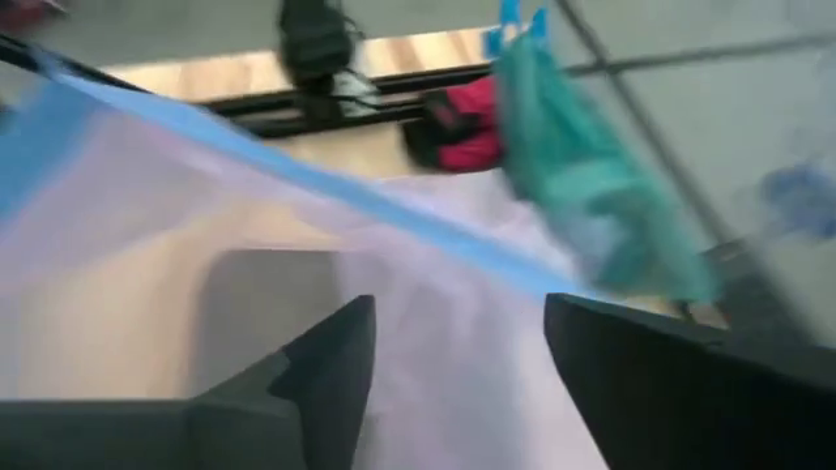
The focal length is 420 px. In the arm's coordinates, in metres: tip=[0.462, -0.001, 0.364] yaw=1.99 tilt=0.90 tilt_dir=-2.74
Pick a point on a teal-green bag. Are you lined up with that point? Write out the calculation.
Teal-green bag: at (572, 170)
Spot straight below the gripper: (418, 443)
Error right in the picture ≈ 0.171 m
Error up in the picture ≈ 0.272 m
Picture right, in the arm's axes = (cos(yaw), sin(yaw)) = (cos(1.99), sin(1.99)) = (-0.407, 0.913)
Picture up, in the arm's axes = (-sin(yaw), cos(yaw)) = (-0.913, -0.407)
Move = error right × picture right + error up × picture up = 0.171 × (-0.407, 0.913) + 0.272 × (-0.913, -0.407) = (-0.318, 0.045) m
New position = tip + move = (0.462, -0.001) + (-0.318, 0.045) = (0.144, 0.044) m
Distance to move = √((-0.318)² + 0.045²) = 0.321 m
Lined up (within 0.02 m)? 0.321 ≥ 0.02, so no
